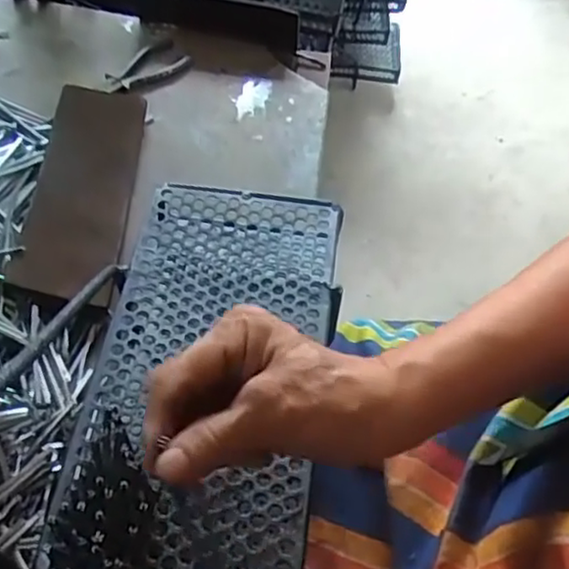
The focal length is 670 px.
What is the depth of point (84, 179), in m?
0.594
